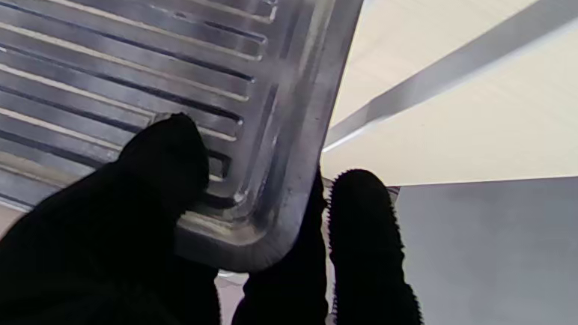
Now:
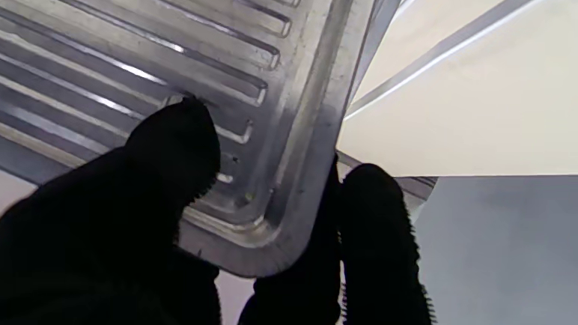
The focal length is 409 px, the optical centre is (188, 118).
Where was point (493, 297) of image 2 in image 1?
[472, 297]
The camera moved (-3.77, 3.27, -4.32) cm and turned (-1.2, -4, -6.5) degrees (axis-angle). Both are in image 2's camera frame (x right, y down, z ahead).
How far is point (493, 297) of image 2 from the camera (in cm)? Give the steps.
In image 1: (472, 297)
Lens distortion: small
Without the rotation = (472, 297) rotated by (1.2, 4, 6.5) degrees = (490, 330)
Shift in y = 330 - 297 = 33 px
Pixels from centre = 330 - 118 = 212 px
Depth = (focal length · move down - pixels from centre · move ahead) / shift = (409 · 3.27 - 212 · (-4.32)) / 33 = (1337.43 - (-915.84)) / 33 = 2253.27 / 33 = 68.3 cm
